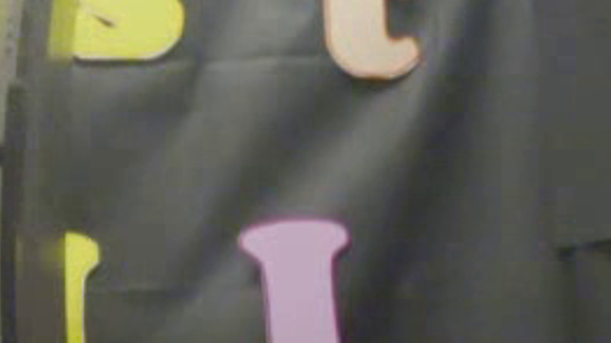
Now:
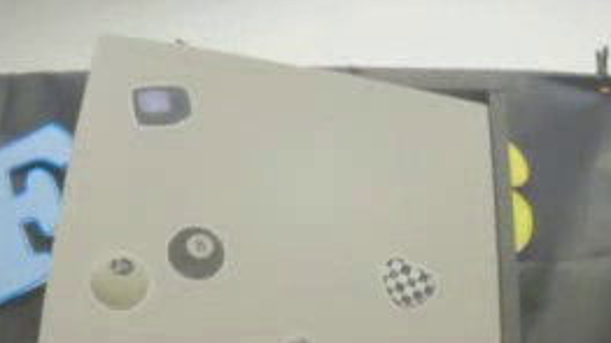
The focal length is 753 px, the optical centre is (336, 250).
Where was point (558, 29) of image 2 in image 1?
out of view
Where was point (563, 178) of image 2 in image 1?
out of view
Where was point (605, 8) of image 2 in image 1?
out of view
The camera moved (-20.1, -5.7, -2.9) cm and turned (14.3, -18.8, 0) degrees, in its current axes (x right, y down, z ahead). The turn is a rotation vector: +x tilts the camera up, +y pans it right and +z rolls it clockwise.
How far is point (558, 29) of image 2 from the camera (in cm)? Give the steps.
Match in image 1: out of view, so can't triangulate
Depth ≈ 176.5 cm
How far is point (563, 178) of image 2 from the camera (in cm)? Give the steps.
Match in image 1: out of view, so can't triangulate
Depth ≈ 126.4 cm
